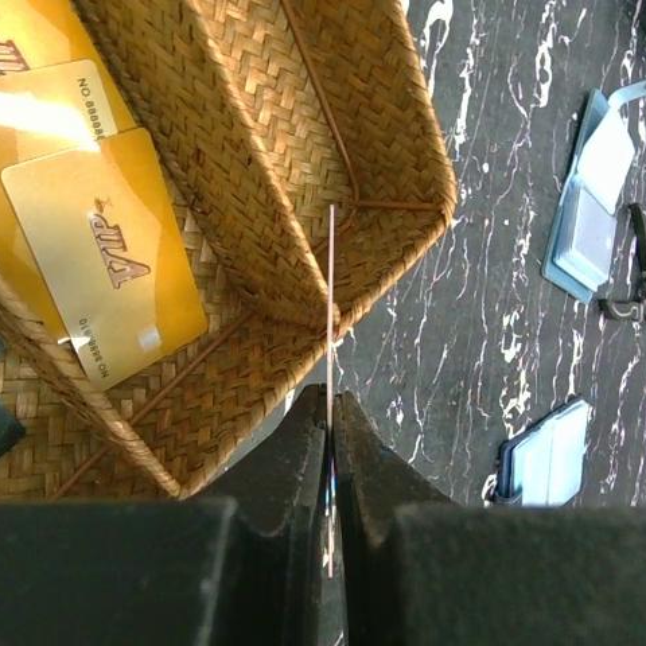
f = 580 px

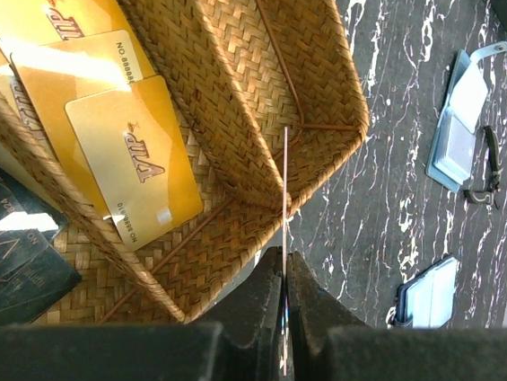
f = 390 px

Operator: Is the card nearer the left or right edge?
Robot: Left.
